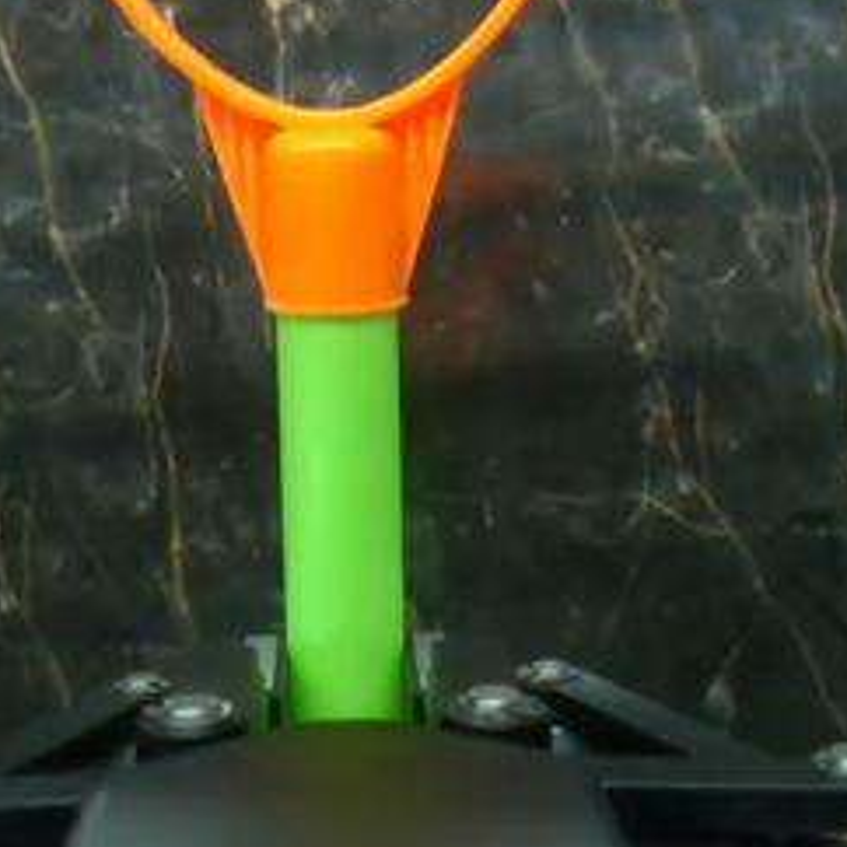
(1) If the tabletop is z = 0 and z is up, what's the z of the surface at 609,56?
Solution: 0 millimeters
